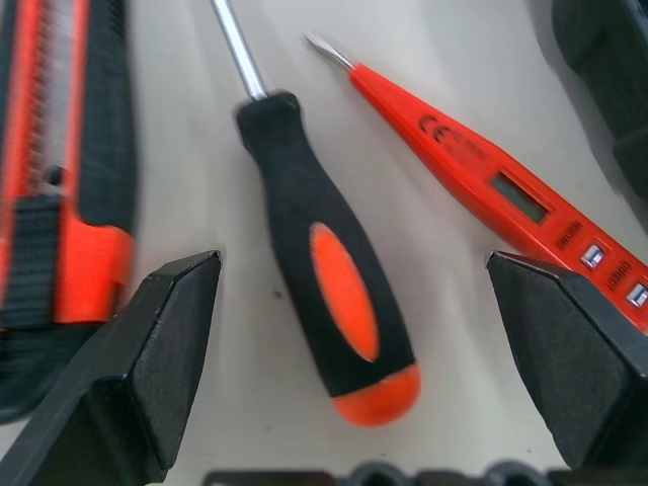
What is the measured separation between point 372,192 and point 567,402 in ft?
0.229

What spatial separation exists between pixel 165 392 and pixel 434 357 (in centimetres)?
6.9

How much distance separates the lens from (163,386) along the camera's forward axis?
0.067 metres

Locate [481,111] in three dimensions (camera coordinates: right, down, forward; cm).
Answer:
(4.8, -4.1, 12.2)

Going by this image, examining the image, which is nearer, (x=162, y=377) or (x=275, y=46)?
(x=162, y=377)

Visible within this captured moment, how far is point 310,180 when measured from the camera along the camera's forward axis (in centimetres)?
10.3

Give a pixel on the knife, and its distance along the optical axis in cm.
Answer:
(62, 172), 10.2 cm

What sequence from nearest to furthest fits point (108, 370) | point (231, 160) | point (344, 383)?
1. point (108, 370)
2. point (344, 383)
3. point (231, 160)

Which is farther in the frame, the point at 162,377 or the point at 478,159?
the point at 478,159

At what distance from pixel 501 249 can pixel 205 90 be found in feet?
0.328

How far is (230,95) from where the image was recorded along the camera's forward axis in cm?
12.1

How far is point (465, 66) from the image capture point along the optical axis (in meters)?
0.125

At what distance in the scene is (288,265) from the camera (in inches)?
3.90

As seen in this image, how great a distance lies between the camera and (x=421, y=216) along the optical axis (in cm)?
11.6

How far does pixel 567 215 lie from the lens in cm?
10.7

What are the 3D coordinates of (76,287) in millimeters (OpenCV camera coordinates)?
(-58, 10, 93)

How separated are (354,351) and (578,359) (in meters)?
0.044

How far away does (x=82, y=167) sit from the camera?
9.9cm
